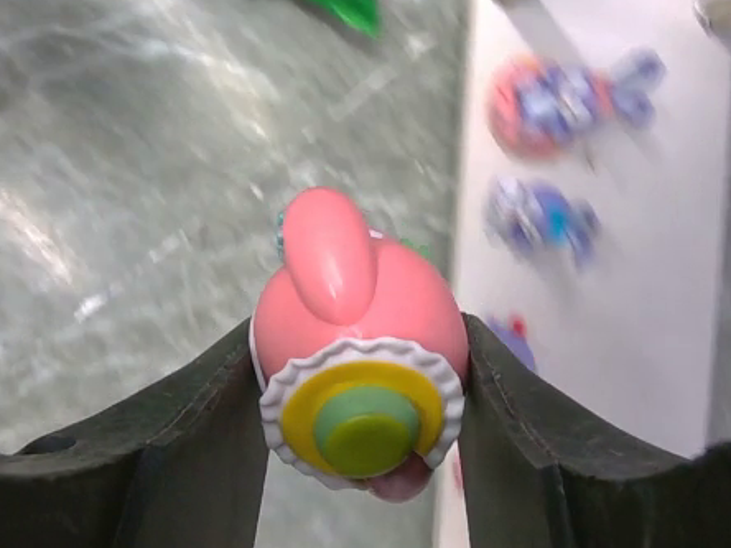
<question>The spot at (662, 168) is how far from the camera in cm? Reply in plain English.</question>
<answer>Roughly 45 cm from the viewpoint.</answer>
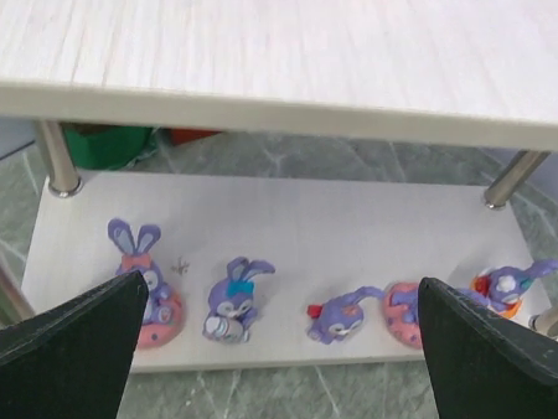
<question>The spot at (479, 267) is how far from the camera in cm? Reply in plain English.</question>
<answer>Roughly 50 cm from the viewpoint.</answer>
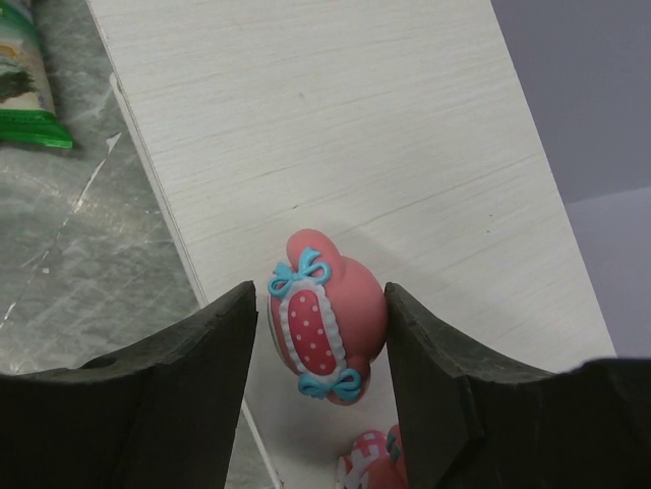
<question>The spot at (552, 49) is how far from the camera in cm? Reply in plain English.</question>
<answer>Roughly 45 cm from the viewpoint.</answer>
